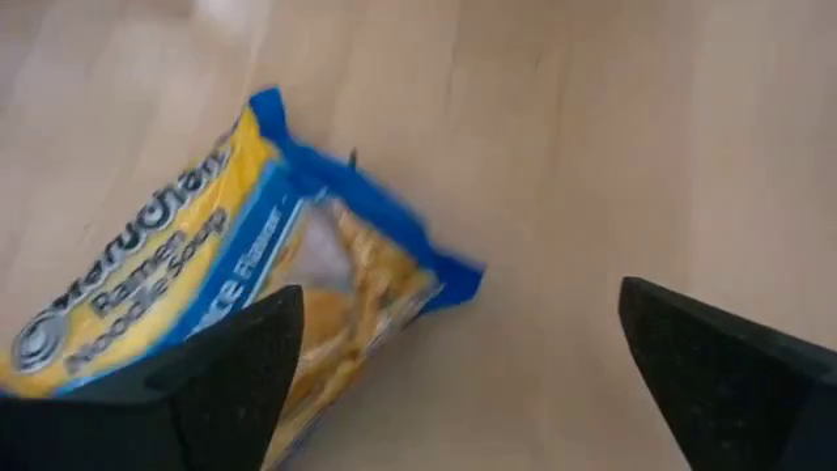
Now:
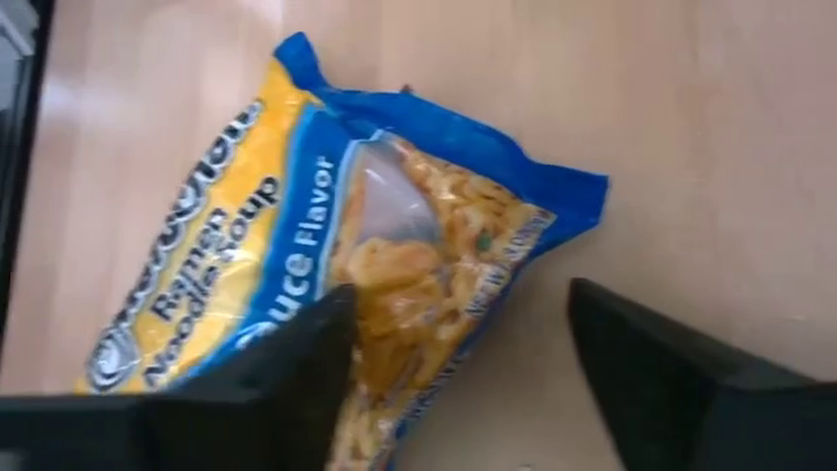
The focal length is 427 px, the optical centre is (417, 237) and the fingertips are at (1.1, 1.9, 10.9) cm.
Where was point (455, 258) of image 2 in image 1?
[362, 309]
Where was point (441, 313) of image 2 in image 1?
[345, 351]
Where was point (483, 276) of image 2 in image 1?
[381, 327]
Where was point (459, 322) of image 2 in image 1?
[356, 361]
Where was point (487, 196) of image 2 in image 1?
[396, 262]
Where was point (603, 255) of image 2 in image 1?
[472, 328]
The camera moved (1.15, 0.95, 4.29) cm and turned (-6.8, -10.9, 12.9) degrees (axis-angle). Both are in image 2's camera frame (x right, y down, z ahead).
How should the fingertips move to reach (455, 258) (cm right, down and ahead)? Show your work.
Match in image 1: (362, 309)
Lens distortion: small
Without the rotation = (362, 309) rotated by (6.8, 10.9, -12.9) degrees = (455, 259)
Shift in y = 259 - 258 = 1 px, too small to triangulate
Depth ≈ 9.4 cm
Right of the camera = (x - centre x) · depth / focal length = (455 - 417) · 9.4 / 427 = 0.8 cm
Down from the camera = (y - centre y) · depth / focal length = (258 - 237) · 9.4 / 427 = 0.5 cm
From the fingertips = (right, down, depth) - fingertips = (0.8, 0.5, 9.4) - (1.1, 1.9, 10.9) = (-0.3, -1.4, -1.5) cm
Between the fingers? no
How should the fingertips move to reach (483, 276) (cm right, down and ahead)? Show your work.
Match in image 1: (381, 327)
Lens distortion: small
Without the rotation = (381, 327) rotated by (6.8, 10.9, -12.9) degrees = (477, 272)
Shift in x = 477 - 483 = -6 px, too small to triangulate
Depth ≈ 9.3 cm
Right of the camera = (x - centre x) · depth / focal length = (483 - 417) · 9.3 / 427 = 1.4 cm
Down from the camera = (y - centre y) · depth / focal length = (276 - 237) · 9.3 / 427 = 0.8 cm
From the fingertips = (right, down, depth) - fingertips = (1.4, 0.8, 9.3) - (1.1, 1.9, 10.9) = (0.3, -1.1, -1.6) cm
Between the fingers? maybe
